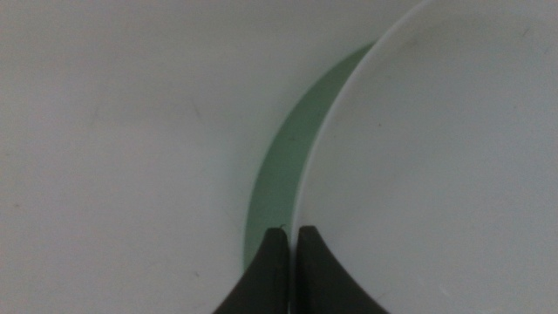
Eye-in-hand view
The depth of the point at column 211, row 177 is 16.3 centimeters.
In this image, the depth of the point at column 357, row 139 is roughly 14.9 centimeters.
Relative to the camera, the point at column 95, row 122 sits at a depth of 15.0 centimeters.
The point at column 195, row 194 has a depth from the camera of 16.1 centimeters.
The photo places the point at column 114, row 220 at a depth of 15.2 centimeters.
The depth of the point at column 32, row 290 is 14.3 centimeters.
From where the picture was taken, the point at column 216, row 84 is about 16.5 centimeters away.
